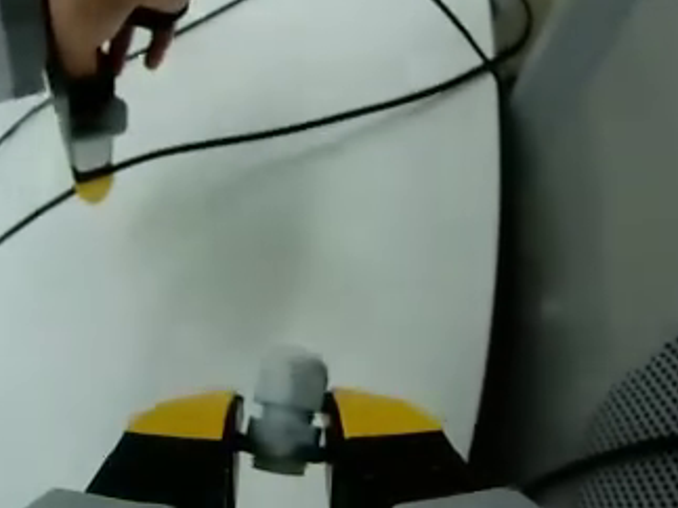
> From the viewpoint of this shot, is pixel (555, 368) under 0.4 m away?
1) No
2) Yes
2)
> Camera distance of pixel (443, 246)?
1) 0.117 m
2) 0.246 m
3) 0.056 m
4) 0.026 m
2)
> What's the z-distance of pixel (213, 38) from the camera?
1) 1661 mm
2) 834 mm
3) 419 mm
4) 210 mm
3)
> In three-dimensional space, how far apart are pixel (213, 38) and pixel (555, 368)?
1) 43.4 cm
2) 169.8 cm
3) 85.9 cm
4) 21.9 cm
1)
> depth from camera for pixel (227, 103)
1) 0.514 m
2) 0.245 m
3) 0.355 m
3)
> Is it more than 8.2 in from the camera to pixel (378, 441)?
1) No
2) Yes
1)
